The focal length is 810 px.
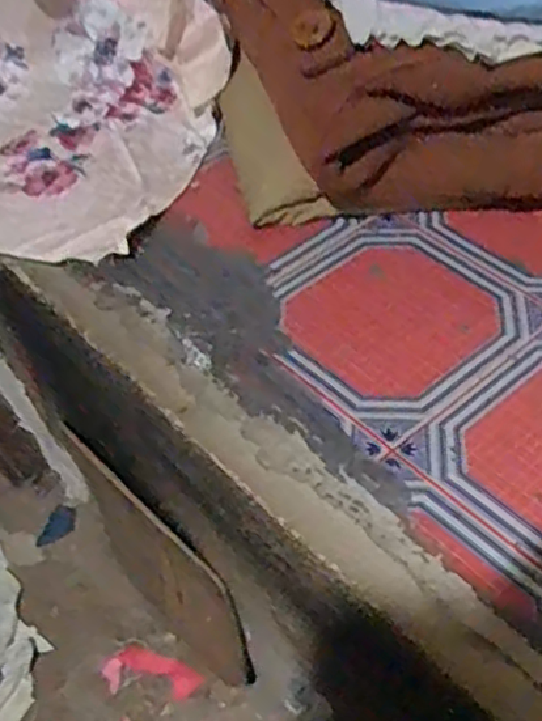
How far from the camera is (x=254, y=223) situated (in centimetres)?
63.2

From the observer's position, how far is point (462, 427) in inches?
19.29

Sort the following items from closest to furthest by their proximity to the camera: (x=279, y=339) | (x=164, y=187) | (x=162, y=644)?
(x=279, y=339) < (x=164, y=187) < (x=162, y=644)

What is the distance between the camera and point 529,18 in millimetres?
568

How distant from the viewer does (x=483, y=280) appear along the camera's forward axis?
1.916 ft

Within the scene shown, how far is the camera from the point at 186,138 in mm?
734

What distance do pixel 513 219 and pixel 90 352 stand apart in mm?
335

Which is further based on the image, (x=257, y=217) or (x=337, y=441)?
(x=257, y=217)

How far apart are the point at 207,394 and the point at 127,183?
0.759 ft

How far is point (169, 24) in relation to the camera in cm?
75.5

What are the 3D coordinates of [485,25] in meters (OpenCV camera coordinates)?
(0.139, -0.213, 0.550)

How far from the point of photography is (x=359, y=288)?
1.939ft

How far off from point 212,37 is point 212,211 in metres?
0.18

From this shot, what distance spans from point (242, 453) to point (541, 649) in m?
0.21

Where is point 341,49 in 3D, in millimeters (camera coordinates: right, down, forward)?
(48, -202, 569)

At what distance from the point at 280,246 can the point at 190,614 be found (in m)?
0.58

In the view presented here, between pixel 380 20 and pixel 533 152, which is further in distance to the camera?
pixel 533 152

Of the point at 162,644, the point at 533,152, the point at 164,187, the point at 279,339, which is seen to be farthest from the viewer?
the point at 162,644

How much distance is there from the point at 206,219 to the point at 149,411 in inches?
6.90

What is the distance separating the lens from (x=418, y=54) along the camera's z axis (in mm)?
558

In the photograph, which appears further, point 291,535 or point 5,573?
point 5,573

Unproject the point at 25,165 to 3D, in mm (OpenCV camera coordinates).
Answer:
(-194, -152, 693)

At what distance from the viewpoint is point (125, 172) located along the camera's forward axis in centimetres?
69.2
